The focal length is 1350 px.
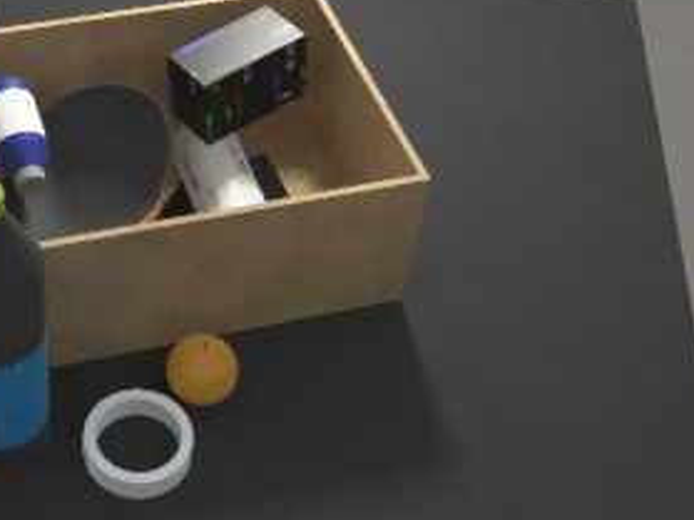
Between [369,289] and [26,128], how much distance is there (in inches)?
14.58

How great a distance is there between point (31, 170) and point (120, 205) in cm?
9.6

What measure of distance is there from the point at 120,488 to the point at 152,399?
0.089m

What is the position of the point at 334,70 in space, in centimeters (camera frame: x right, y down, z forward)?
(-1.2, -19.5, 140.0)

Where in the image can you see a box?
(237, 75)

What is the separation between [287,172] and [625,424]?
423 mm

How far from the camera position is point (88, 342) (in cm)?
124.8

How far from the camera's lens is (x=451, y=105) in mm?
1579

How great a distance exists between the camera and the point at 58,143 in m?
1.352

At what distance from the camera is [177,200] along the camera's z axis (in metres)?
1.406

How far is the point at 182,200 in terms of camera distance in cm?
140.7

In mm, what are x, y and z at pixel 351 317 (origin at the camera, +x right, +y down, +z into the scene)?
(3, 55, 1351)

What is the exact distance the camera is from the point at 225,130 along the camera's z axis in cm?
135.1

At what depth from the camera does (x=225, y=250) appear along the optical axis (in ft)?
4.001

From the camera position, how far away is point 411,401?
1.295 meters
